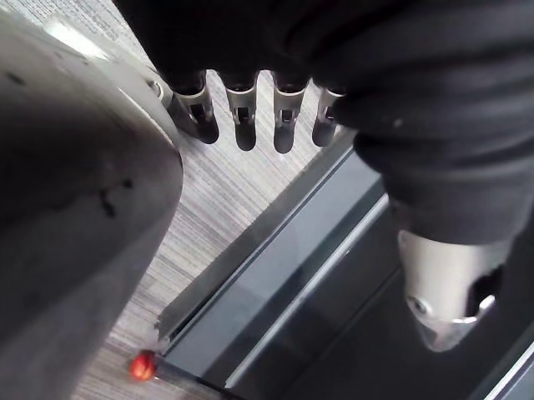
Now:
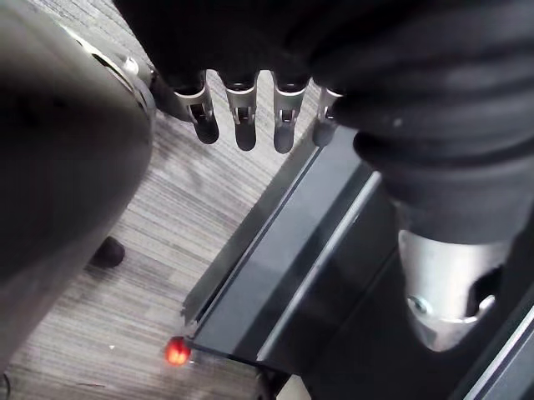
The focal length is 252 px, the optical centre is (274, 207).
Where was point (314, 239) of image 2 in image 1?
[300, 272]
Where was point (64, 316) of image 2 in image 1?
hidden
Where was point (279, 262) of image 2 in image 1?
[263, 289]
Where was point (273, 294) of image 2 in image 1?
[252, 321]
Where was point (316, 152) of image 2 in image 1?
[315, 189]
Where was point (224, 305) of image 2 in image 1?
[201, 326]
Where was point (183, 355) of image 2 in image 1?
[149, 370]
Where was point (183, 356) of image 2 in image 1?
[148, 371]
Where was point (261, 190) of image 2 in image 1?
[257, 214]
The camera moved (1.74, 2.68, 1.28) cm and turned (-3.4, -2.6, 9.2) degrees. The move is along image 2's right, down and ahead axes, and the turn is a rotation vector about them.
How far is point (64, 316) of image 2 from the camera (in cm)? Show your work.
Same point in image 1: hidden, so can't triangulate
Depth by eye ≈ 54.6 cm
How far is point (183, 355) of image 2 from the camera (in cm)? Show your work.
Same point in image 1: (149, 370)
Lens distortion: small
With the camera's turn undone = (149, 370) rotated by (3.4, 2.6, -9.2) degrees = (192, 363)
Parallax in x = 192 − 183 = 9 px, too small to triangulate
Depth by eye ≈ 62.3 cm
